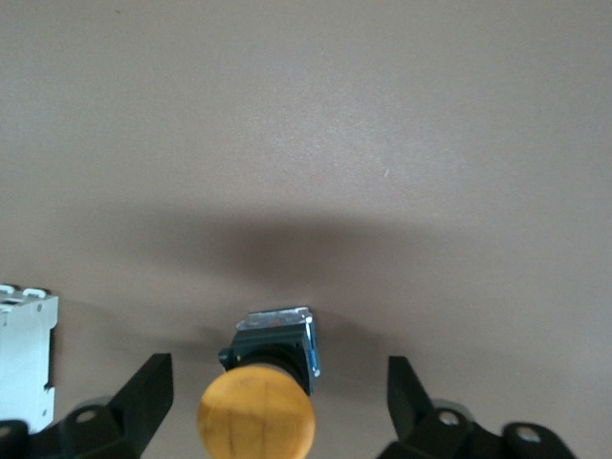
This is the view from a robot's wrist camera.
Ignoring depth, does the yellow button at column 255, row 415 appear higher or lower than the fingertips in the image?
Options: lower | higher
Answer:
lower
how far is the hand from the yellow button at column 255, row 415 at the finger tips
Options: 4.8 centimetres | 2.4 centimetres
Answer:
4.8 centimetres
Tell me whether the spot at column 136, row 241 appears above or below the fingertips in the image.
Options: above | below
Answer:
above
